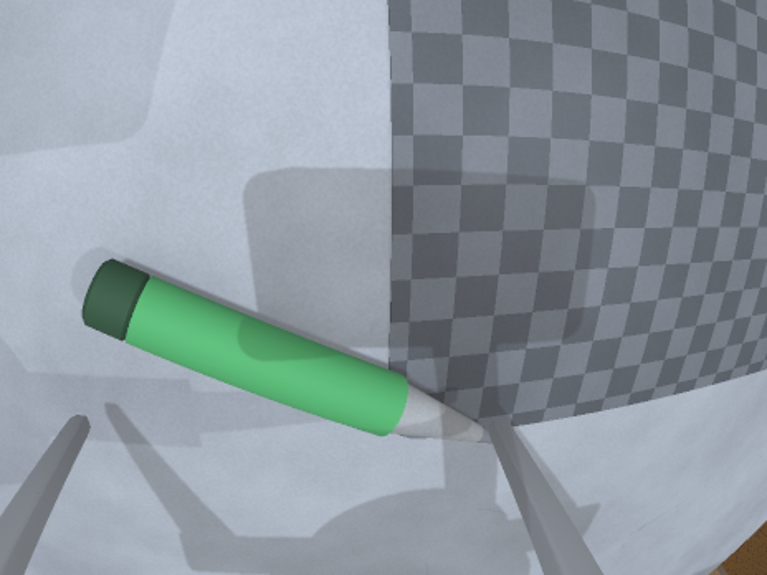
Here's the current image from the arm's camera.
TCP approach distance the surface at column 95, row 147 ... 14 mm
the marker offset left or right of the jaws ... 3 mm left
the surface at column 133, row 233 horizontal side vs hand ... left
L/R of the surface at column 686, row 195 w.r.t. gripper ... right
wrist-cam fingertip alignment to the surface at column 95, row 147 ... 38 mm left, 60 mm up
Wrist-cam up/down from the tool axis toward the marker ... up
